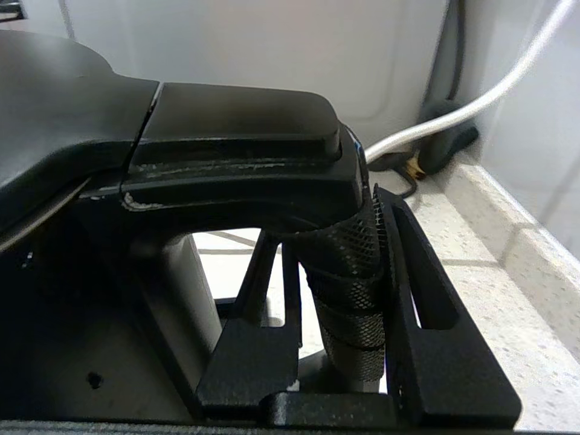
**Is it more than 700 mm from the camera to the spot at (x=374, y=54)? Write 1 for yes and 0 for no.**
0

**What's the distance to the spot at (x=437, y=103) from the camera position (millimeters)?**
371

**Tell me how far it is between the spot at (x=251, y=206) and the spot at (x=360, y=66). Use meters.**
0.303

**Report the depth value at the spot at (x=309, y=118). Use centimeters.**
9.5

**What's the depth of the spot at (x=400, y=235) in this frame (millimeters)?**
115

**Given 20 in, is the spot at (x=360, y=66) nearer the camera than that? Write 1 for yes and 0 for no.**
1

